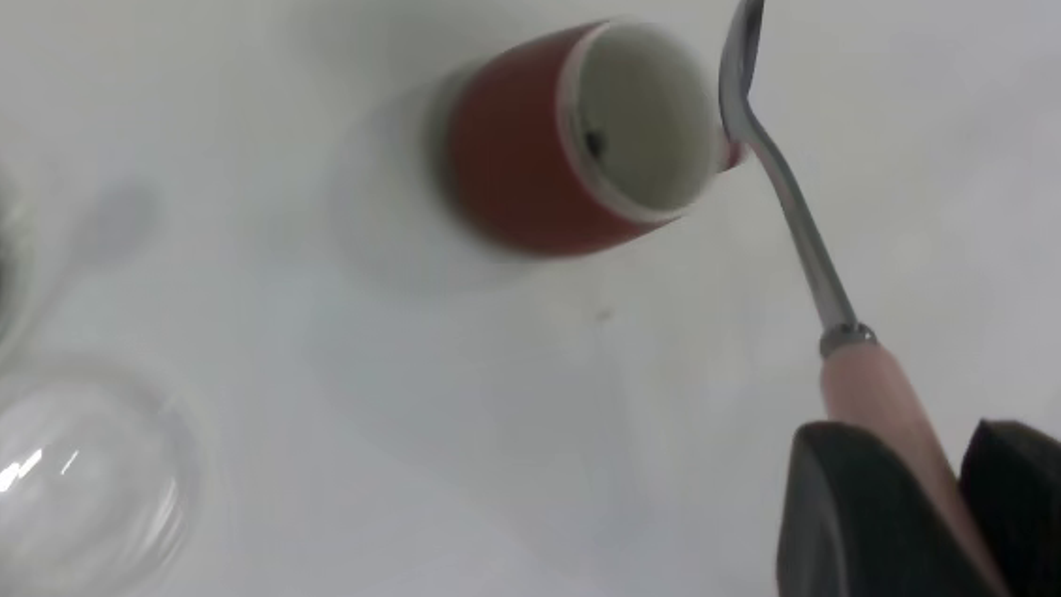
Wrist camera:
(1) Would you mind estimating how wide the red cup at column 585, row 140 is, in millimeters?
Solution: around 109 mm
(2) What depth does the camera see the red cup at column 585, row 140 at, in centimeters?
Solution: around 42.3 cm
